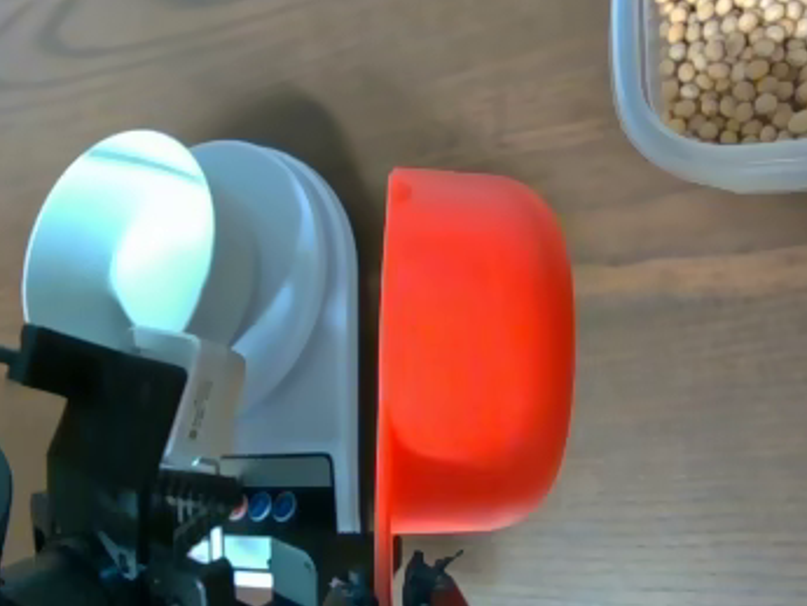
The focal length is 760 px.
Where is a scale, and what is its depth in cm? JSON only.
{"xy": [209, 221], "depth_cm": 31.3}
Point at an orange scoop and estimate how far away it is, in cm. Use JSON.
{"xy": [476, 291], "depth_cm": 9.4}
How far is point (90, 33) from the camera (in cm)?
50.8
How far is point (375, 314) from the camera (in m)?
0.367
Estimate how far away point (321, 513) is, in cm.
34.4
